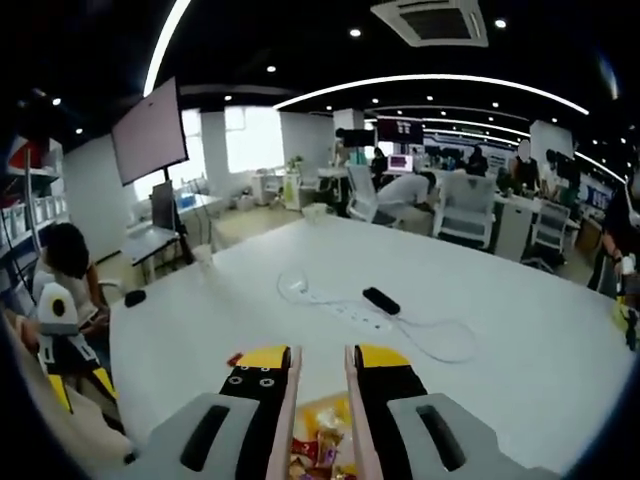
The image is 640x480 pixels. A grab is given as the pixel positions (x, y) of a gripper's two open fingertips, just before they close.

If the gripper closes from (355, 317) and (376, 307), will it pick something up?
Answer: No

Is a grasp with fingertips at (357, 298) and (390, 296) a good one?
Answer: Yes

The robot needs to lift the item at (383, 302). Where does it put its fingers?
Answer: [[365, 306], [388, 294]]

